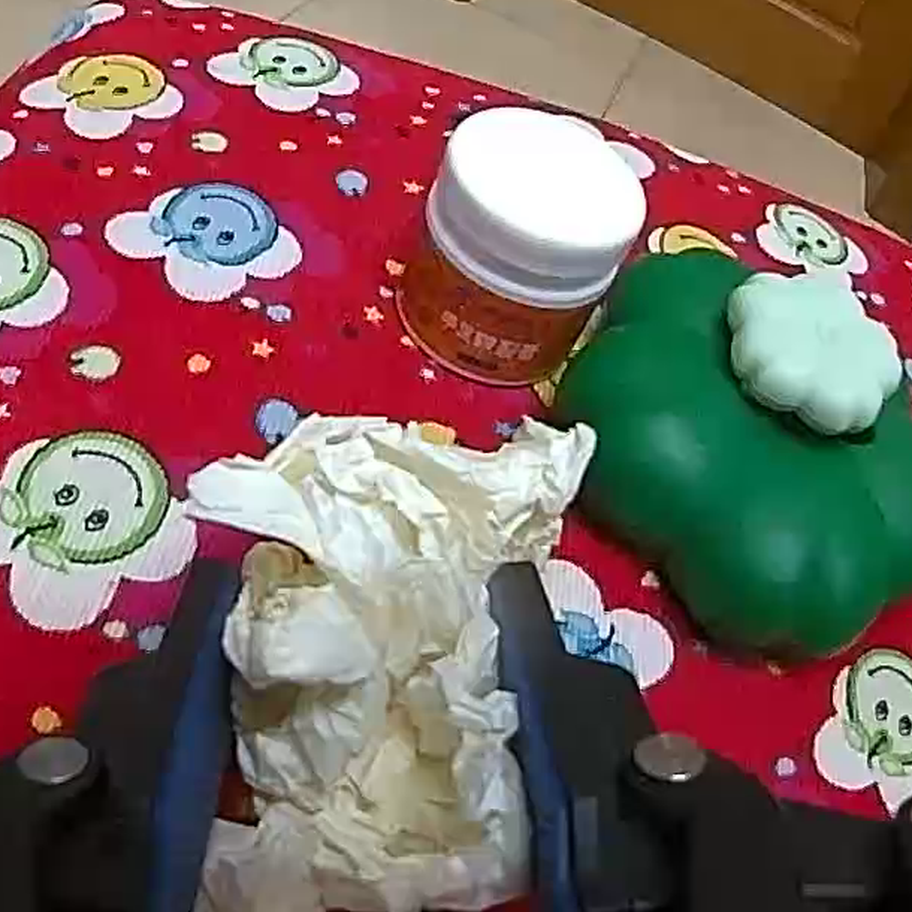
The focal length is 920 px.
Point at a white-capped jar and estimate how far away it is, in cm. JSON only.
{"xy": [531, 201], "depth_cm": 16.3}
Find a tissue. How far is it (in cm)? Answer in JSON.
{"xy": [373, 707], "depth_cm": 10.0}
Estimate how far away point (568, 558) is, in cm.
16.2
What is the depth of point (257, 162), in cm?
21.5
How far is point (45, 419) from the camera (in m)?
0.155
